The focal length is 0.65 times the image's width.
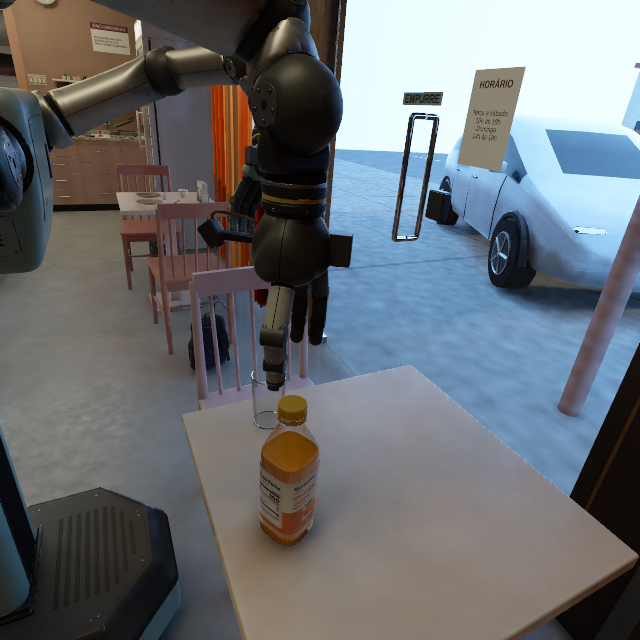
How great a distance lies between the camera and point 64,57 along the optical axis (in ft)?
16.931

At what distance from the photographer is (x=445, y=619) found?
56.0 centimetres

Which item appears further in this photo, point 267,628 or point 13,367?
point 13,367

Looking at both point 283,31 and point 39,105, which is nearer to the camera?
point 283,31

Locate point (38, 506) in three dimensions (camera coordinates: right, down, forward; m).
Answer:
(-0.820, 0.543, 1.234)

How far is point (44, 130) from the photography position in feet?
2.664

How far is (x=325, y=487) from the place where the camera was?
2.444 ft

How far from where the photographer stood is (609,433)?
3.686 ft

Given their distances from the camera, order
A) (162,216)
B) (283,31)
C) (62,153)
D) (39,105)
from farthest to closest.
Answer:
1. (62,153)
2. (162,216)
3. (39,105)
4. (283,31)

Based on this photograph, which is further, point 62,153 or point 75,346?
point 62,153

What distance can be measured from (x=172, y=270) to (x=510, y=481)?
2030 millimetres

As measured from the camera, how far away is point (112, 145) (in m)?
5.258

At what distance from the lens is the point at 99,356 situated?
243.7cm

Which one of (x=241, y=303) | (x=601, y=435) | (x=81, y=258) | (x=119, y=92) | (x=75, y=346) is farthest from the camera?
(x=81, y=258)

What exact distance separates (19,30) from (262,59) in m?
6.510

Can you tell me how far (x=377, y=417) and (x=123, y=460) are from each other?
1297 mm

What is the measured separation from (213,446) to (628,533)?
3.456 feet

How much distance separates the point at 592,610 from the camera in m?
1.183

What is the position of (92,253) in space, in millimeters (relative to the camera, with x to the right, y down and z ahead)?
(-2165, -633, 4031)

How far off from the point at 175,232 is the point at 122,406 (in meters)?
1.347

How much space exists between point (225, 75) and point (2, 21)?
10982 millimetres

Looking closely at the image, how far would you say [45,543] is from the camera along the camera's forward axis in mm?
1134

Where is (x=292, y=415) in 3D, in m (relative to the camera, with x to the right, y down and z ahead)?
(-0.036, 0.125, 0.555)
